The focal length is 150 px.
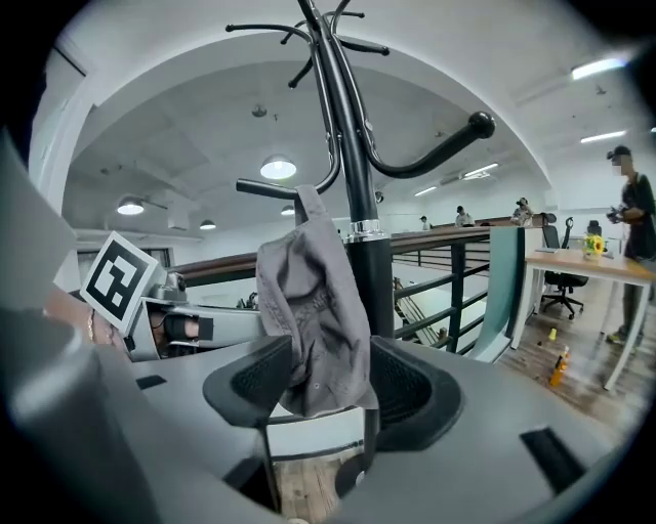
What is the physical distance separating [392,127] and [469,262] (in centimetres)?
329.2

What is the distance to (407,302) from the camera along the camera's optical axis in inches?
178.60

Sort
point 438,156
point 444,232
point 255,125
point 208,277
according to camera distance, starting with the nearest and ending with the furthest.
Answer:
1. point 438,156
2. point 208,277
3. point 444,232
4. point 255,125

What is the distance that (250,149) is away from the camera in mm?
2610

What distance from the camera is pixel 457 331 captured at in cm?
66.2

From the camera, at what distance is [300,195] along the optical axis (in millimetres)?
138

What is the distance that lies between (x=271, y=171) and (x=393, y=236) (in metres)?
2.077

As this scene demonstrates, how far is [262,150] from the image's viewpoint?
108.28 inches

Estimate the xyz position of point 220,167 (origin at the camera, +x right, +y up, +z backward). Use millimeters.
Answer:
(-2478, 2162, -2804)

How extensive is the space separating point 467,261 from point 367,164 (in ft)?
11.865

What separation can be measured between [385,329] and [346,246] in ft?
0.365

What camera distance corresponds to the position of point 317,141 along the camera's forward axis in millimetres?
2813

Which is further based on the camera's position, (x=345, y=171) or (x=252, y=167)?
(x=252, y=167)

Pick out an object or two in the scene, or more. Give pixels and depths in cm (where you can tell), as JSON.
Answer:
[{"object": "black metal coat rack", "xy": [354, 155], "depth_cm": 15.3}, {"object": "limp grey fabric cap", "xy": [313, 308]}]

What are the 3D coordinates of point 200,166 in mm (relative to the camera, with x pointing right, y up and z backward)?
(-2855, 2117, -2526)

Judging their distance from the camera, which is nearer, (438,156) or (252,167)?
(438,156)

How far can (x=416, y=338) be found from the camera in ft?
13.654

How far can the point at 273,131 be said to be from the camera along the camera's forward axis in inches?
90.83
